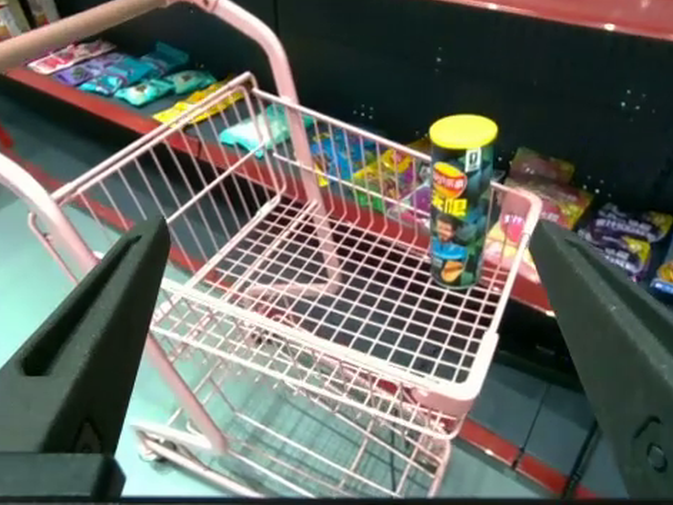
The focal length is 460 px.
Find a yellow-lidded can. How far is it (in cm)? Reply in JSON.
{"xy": [462, 202], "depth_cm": 52.2}
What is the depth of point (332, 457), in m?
1.044
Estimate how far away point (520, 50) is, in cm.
81.3
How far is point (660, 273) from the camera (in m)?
0.694
